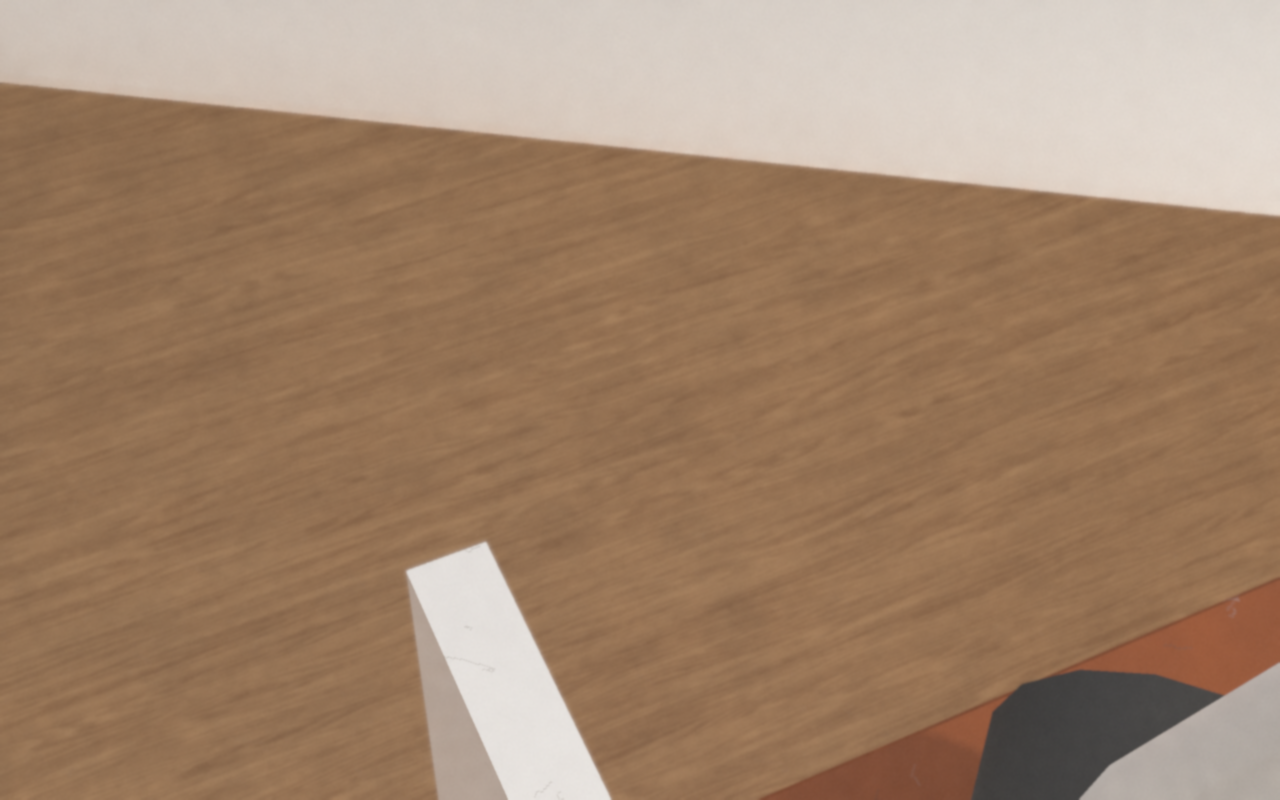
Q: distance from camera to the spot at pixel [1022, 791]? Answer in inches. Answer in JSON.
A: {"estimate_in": 17.5}
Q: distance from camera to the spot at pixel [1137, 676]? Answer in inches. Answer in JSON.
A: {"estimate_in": 17.6}
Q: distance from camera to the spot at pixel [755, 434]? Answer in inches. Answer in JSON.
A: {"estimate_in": 62.1}
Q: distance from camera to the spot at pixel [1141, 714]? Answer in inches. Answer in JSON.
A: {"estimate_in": 17.3}
